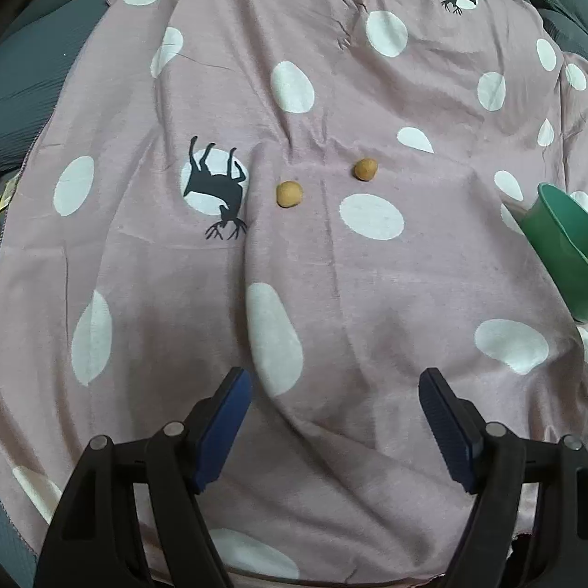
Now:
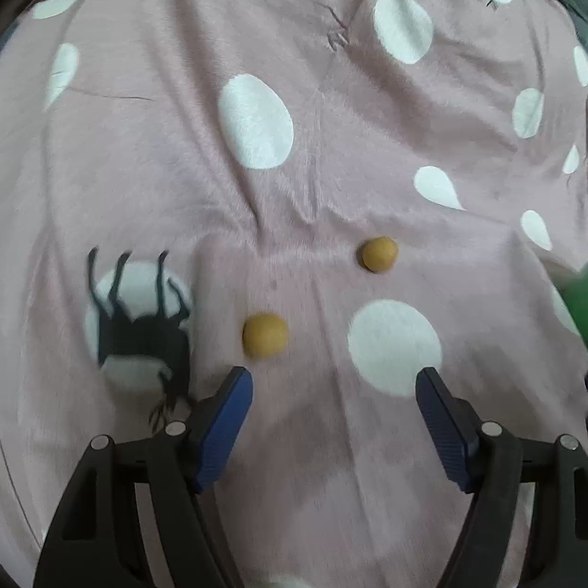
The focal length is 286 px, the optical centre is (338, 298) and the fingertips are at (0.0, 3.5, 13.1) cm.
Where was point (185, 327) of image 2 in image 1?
[241, 185]
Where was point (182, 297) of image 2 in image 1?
[242, 170]
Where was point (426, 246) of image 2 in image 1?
[400, 171]
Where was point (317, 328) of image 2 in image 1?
[320, 200]
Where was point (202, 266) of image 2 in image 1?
[256, 157]
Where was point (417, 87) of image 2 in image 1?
[395, 71]
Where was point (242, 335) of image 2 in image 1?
[276, 194]
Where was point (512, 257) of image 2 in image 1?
[470, 187]
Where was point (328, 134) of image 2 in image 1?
[336, 99]
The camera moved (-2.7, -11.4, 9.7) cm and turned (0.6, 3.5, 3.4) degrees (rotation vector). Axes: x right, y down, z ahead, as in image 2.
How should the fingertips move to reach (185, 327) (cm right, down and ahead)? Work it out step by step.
In image 1: (241, 185)
Lens distortion: too large to triangulate
Depth ≈ 14.2 cm
Right of the camera ≈ -8.5 cm
Down from the camera ≈ 1.6 cm
Offset = (right, down, depth) - fingertips = (-8.5, 1.6, 14.2) - (0.0, 3.5, 13.1) = (-8.5, -1.9, 1.1) cm
Between the fingers? no
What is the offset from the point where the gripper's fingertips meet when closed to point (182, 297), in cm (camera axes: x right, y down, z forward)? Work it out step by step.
In image 1: (242, 170)
Lens distortion: too large to triangulate
Depth ≈ 14.5 cm
Right of the camera ≈ -8.8 cm
Down from the camera ≈ -0.1 cm
Offset = (right, down, depth) - fingertips = (-8.8, -0.1, 14.5) - (0.0, 3.5, 13.1) = (-8.8, -3.6, 1.4) cm
Between the fingers? no
